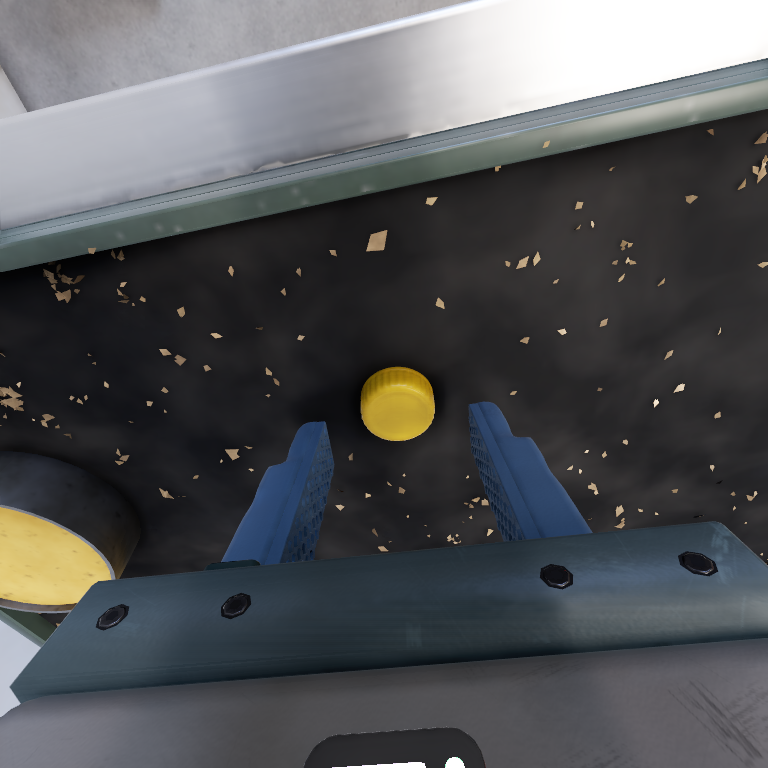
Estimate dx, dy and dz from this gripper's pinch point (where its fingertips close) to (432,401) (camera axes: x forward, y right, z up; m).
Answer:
(0.011, 0.014, 0.012)

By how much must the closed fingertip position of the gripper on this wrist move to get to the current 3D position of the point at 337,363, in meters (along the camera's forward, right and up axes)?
(0.013, -0.025, 0.028)

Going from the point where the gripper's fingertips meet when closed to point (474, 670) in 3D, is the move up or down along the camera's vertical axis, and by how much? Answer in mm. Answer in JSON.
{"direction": "down", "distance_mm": 16}

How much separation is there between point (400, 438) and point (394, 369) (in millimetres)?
30

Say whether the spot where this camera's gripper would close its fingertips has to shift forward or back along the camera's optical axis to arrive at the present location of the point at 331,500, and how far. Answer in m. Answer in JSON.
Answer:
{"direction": "forward", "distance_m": 0.062}

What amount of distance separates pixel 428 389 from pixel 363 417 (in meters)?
0.03

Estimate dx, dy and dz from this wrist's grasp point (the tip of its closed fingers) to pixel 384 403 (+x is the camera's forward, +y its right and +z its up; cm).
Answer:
(0.9, -0.6, 1.2)

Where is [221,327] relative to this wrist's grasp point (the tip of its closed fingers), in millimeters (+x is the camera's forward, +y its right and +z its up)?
(2, -69, 42)

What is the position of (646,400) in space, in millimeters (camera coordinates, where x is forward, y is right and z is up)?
(189, 117, -7)

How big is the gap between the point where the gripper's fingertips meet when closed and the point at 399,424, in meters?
0.02

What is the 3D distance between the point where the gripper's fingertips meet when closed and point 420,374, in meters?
0.03

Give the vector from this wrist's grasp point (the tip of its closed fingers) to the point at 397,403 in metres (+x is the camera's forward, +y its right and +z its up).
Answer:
(0.009, 0.000, 0.012)

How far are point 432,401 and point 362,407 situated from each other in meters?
0.03

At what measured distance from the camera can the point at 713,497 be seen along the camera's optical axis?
0.751 ft

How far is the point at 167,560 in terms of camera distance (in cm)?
25.4

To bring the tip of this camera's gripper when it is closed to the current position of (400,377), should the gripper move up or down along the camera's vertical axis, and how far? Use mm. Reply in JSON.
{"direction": "up", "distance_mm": 22}

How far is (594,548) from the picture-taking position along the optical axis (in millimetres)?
69

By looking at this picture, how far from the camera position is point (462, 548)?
2.86 inches

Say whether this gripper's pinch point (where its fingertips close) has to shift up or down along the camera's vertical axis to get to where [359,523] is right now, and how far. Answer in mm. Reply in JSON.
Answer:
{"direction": "down", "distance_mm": 58}

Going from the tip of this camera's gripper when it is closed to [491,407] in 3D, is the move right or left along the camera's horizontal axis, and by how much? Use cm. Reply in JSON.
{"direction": "right", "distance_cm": 3.2}
